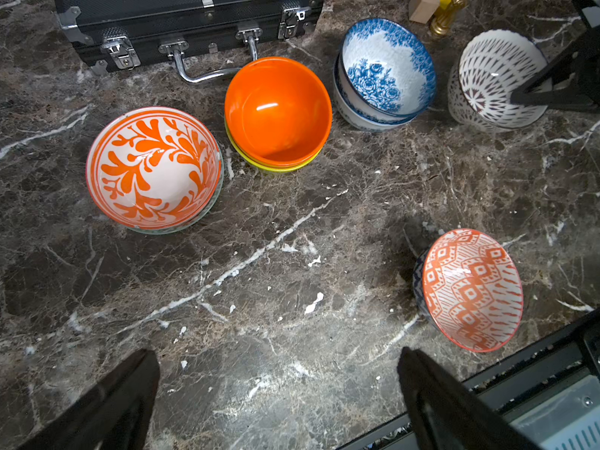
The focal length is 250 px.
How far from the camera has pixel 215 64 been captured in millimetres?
318

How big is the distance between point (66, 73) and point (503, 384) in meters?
0.632

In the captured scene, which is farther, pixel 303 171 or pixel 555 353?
pixel 555 353

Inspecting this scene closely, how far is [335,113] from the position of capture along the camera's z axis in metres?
0.345

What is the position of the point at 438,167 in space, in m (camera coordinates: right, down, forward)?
(0.190, -0.075, 0.366)

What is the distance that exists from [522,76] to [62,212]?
54.8cm

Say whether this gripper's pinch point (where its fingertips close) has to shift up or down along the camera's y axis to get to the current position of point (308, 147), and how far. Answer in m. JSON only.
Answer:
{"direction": "up", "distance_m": 0.126}

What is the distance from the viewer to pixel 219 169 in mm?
226

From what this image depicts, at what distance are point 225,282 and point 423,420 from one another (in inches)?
8.85

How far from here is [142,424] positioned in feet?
0.262

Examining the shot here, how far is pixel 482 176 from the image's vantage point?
0.379m

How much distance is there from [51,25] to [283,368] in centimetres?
47.3

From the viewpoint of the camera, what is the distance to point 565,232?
0.393 meters

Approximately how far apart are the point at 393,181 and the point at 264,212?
0.581 ft

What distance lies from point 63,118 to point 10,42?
4.48 inches

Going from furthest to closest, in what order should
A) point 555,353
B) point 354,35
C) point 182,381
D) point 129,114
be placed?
point 555,353
point 354,35
point 182,381
point 129,114

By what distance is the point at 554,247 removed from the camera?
38.5cm

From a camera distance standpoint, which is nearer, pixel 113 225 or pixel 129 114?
pixel 129 114

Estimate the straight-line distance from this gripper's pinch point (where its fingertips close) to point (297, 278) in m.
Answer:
0.199

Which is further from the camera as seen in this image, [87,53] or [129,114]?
[87,53]

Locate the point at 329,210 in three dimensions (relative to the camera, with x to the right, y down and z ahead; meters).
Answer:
(0.035, -0.018, 0.319)

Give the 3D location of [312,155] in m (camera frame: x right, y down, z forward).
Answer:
(0.011, -0.066, 0.256)

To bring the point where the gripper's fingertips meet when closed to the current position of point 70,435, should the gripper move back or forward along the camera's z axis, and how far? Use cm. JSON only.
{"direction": "back", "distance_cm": 4.2}

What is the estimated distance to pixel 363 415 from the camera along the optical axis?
11.28 inches

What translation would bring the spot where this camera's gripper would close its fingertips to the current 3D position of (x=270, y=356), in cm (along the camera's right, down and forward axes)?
(-2.5, 8.5, 17.8)

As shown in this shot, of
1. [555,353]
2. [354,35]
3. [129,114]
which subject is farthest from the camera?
[555,353]

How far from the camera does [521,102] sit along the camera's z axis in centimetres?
31.3
